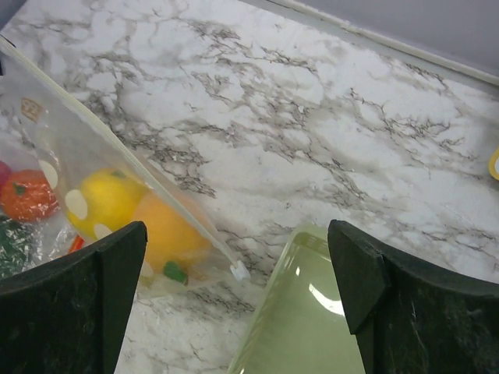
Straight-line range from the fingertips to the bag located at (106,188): 19.2 cm.
